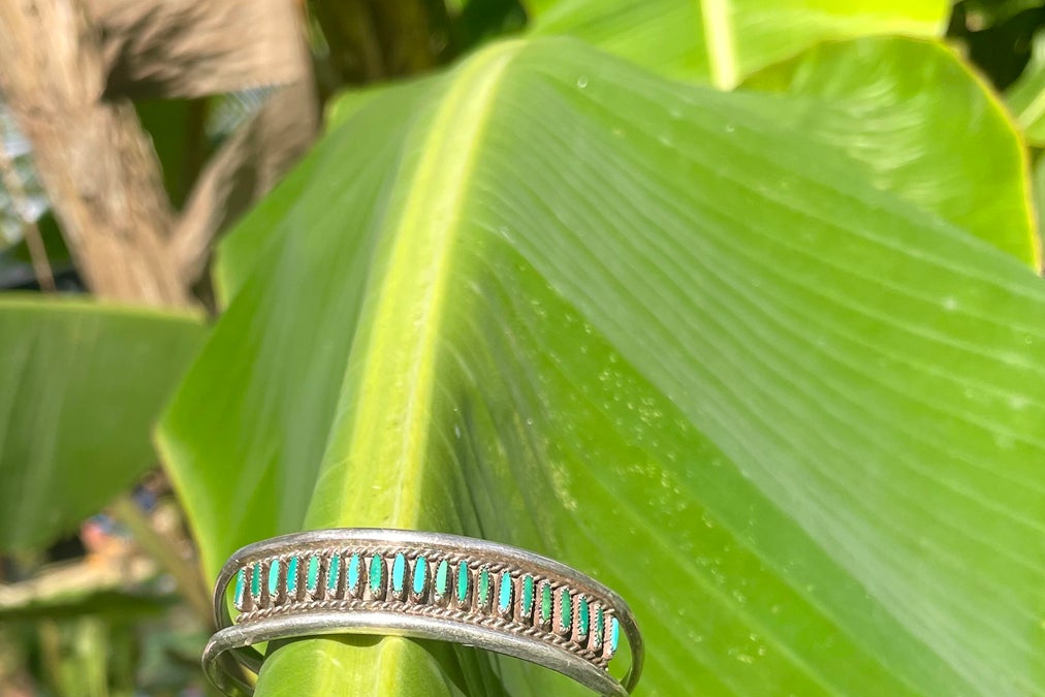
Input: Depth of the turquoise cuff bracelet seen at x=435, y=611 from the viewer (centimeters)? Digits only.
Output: 22.2
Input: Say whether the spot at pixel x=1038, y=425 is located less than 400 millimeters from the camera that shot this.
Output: Yes
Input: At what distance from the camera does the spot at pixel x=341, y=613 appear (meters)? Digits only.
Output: 0.220
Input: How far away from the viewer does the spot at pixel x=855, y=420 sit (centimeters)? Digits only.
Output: 31.2
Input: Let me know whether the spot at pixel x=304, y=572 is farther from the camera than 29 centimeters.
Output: No
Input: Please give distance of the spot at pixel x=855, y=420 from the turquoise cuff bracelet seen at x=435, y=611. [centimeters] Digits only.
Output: 12.7
